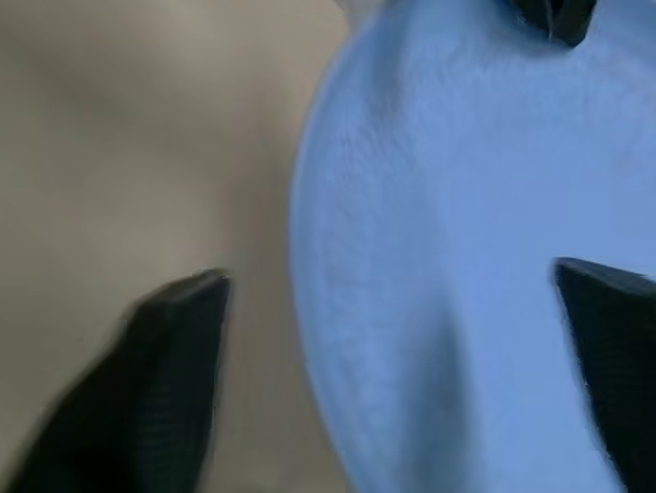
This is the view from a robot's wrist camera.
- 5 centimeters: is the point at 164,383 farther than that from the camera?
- Yes.
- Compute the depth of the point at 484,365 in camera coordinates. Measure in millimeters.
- Estimated at 125 millimeters.
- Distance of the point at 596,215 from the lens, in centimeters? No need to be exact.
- It's roughly 16 centimeters from the lens.
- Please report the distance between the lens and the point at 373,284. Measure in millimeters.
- The camera is 118 millimeters from the point at 373,284.
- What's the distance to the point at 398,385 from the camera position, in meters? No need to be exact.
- It's roughly 0.11 meters from the lens.
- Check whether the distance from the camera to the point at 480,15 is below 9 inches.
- Yes.
